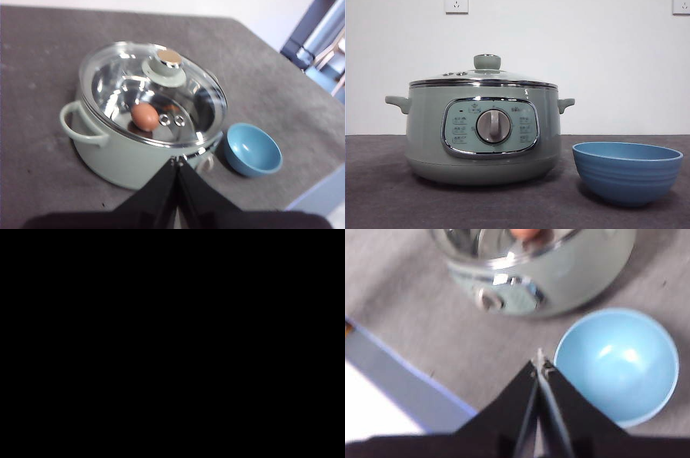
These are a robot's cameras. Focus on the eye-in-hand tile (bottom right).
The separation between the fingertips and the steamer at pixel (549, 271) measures 0.229 metres.
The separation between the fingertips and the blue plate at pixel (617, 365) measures 0.270 metres.
